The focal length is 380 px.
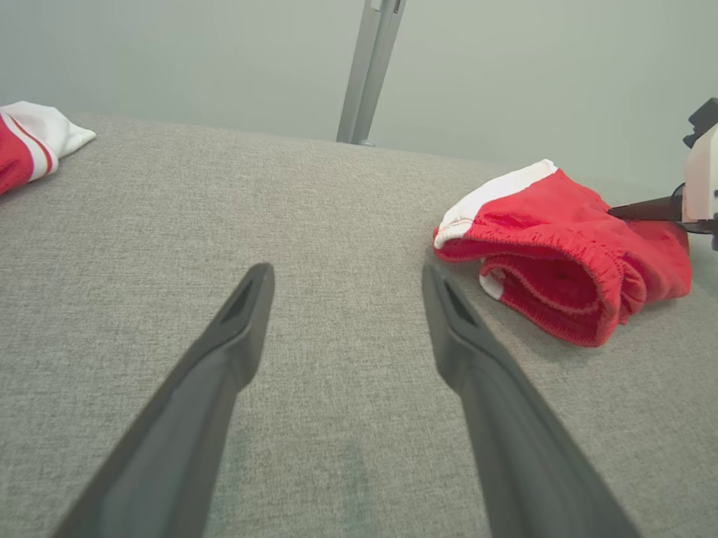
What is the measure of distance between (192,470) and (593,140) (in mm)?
1051

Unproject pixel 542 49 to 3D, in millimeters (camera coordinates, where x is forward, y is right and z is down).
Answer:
(706, 350, -419)

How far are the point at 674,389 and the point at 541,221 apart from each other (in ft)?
0.426

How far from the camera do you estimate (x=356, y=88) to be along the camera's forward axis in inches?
26.39

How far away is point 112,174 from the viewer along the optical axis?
247 mm

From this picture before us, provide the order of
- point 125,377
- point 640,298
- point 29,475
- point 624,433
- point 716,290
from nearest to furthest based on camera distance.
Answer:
point 29,475
point 125,377
point 624,433
point 640,298
point 716,290

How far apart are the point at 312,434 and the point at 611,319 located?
0.517 feet

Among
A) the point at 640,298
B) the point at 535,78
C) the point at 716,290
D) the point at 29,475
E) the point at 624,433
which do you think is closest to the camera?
the point at 29,475

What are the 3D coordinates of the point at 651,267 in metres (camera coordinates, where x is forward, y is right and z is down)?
(0.241, 0.184, -0.001)

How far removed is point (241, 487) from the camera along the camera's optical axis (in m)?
0.136

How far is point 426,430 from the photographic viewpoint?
0.171m

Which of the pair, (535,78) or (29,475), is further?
(535,78)

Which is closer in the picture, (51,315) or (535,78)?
(51,315)

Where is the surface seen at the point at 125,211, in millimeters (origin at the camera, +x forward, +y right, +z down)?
(220, -144, -36)

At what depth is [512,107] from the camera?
774 millimetres

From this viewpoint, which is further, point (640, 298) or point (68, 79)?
point (68, 79)

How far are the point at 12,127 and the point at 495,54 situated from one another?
0.742m

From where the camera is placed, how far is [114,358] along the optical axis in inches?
6.10

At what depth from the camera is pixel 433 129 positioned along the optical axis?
77.0 cm

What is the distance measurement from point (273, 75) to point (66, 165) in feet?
1.505

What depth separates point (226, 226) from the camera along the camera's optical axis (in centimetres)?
23.3

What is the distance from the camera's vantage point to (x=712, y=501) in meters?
0.187

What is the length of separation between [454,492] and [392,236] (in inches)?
6.33
